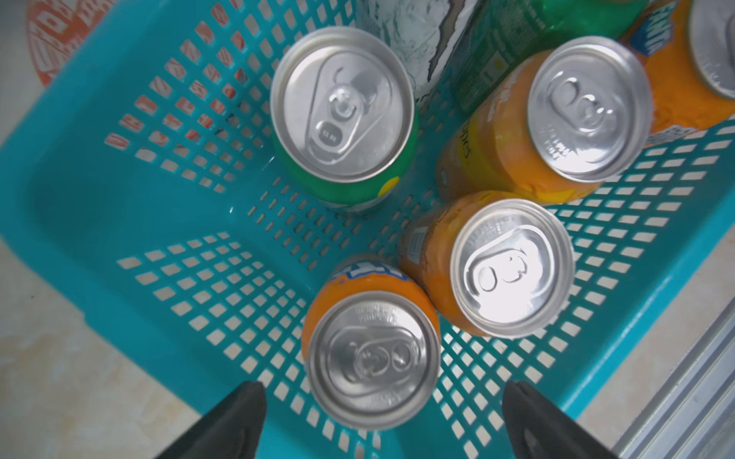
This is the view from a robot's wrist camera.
(1) how much further does the gripper need to advance to be level with the orange aluminium can at [374, 360]
Solution: 0.9 cm
(2) I'm the arm. In my wrist camera, how far is the orange aluminium can at [374, 360] above or below where I'm pointing?
Solution: up 0.2 cm
